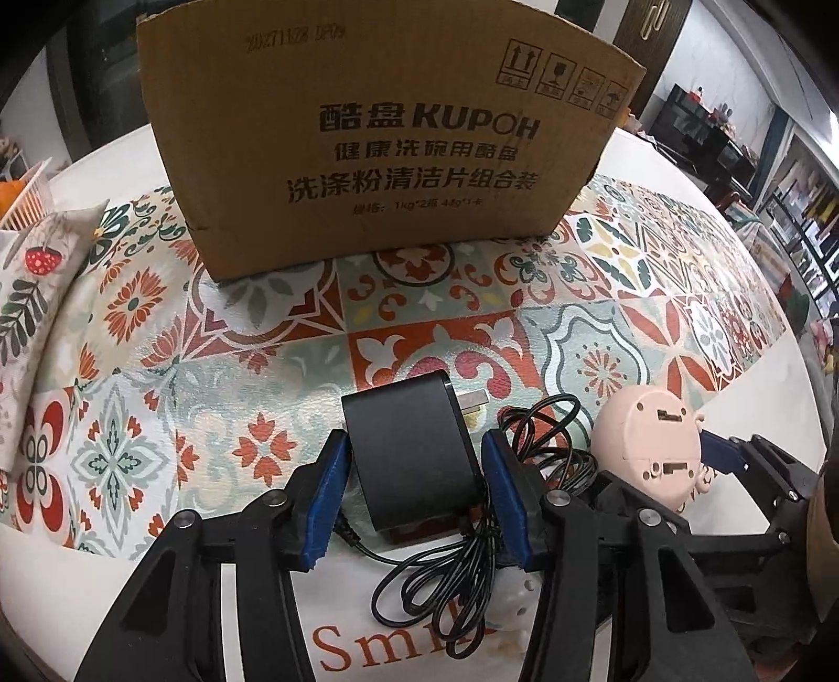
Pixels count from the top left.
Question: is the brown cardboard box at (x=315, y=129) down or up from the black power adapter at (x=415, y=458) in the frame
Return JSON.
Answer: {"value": "up"}

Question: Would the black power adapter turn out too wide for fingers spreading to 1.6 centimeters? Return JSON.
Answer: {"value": true}

